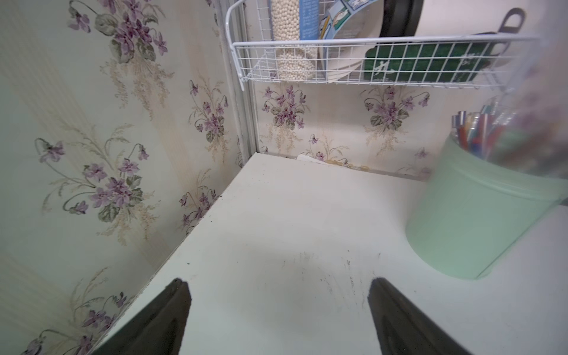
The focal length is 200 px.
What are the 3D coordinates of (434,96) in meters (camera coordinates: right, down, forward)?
(0.286, -0.137, 0.370)

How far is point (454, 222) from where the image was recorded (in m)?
0.231

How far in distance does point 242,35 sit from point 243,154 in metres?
0.260

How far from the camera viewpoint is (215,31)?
1.277 feet

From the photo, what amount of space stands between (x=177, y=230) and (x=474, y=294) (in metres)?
0.464

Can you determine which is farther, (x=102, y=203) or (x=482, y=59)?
(x=102, y=203)

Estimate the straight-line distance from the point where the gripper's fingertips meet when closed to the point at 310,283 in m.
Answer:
0.199

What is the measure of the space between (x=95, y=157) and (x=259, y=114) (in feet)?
1.148

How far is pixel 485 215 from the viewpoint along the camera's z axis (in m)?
0.204

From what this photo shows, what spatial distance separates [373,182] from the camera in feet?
1.381

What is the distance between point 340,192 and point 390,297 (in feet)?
1.096

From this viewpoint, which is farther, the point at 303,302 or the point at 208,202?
the point at 208,202

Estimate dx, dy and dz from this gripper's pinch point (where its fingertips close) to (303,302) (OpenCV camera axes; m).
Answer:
(0.029, 0.101, 0.157)

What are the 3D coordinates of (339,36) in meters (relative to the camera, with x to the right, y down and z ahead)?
(0.063, -0.140, 0.216)

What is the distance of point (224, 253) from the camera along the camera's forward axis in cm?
31.2

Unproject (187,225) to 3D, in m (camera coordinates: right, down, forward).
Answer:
(-0.191, 0.098, 0.408)

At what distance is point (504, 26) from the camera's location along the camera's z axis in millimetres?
176

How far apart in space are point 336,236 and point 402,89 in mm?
292

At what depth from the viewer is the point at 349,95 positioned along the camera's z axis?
42.1 centimetres

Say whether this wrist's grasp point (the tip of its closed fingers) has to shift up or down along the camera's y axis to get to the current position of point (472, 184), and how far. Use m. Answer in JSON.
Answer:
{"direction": "up", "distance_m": 0.041}

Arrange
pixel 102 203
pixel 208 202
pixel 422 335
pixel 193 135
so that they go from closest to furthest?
pixel 422 335 < pixel 102 203 < pixel 193 135 < pixel 208 202

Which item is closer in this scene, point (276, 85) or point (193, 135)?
point (193, 135)

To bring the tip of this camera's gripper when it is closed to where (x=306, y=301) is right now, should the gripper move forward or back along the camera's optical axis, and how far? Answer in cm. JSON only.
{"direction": "forward", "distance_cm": 15.8}

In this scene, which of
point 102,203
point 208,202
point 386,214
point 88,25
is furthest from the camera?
point 208,202

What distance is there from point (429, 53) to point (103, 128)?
375 millimetres

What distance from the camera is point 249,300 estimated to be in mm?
258

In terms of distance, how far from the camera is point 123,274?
0.301 m
